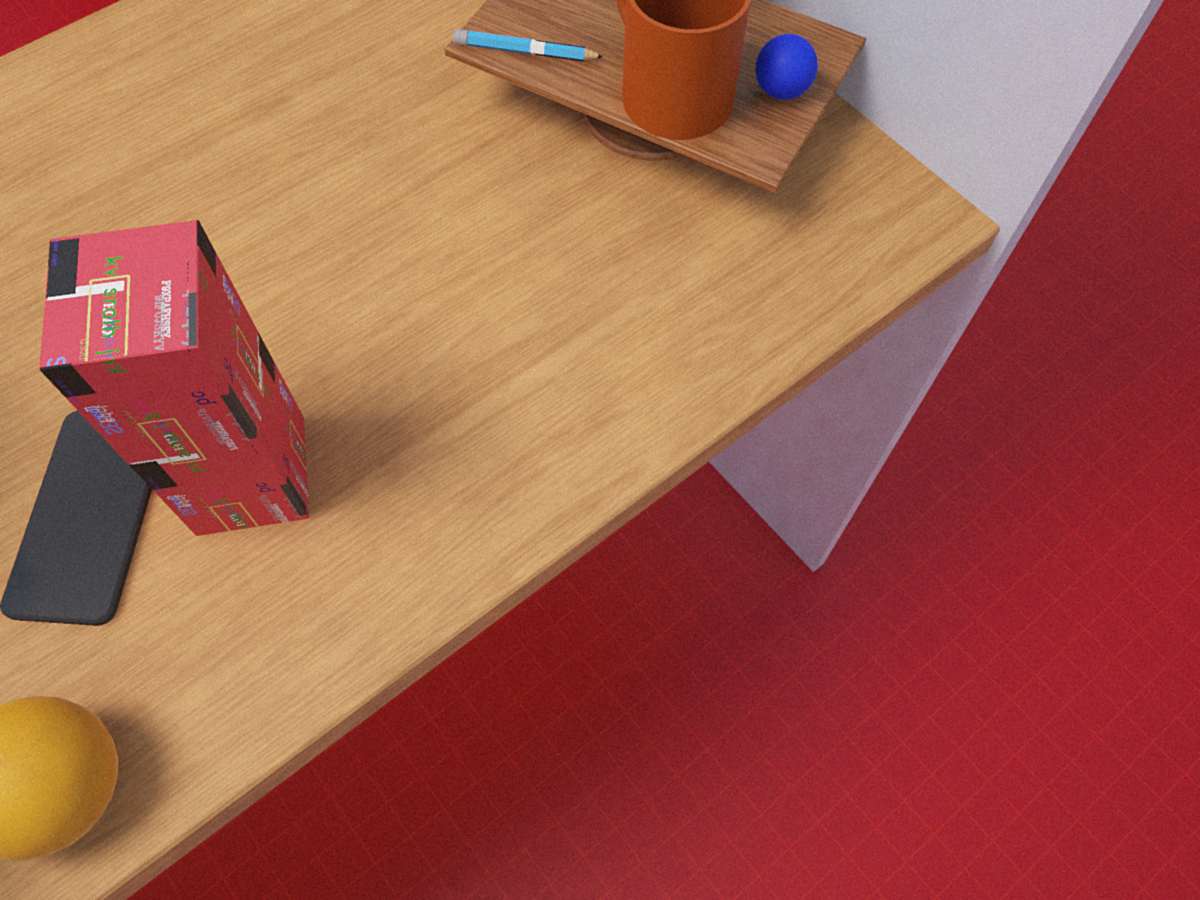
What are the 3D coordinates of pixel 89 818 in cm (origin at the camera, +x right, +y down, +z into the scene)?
(-26.4, 19.1, 52.1)

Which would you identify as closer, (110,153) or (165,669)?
(165,669)

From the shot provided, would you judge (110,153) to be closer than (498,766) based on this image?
Yes

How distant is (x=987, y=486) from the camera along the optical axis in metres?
1.46

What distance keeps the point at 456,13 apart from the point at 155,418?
499 millimetres

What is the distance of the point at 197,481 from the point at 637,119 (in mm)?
378

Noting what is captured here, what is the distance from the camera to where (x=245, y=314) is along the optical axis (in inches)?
21.80

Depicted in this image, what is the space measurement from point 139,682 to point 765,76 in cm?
55.9

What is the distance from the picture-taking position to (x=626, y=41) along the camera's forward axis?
66.1 centimetres

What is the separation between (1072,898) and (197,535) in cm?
112.5

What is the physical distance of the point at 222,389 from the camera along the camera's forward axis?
1.610 feet

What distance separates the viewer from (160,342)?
1.500ft

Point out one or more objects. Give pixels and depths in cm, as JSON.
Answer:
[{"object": "phone", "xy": [78, 533], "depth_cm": 62.4}, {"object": "box", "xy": [175, 374], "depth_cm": 47.3}]

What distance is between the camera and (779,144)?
27.47 inches

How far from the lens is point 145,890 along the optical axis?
3.980 feet

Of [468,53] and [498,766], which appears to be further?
[498,766]

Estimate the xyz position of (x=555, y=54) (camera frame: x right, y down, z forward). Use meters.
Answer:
(-0.032, -0.285, 0.726)

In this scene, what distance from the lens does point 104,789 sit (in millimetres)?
526
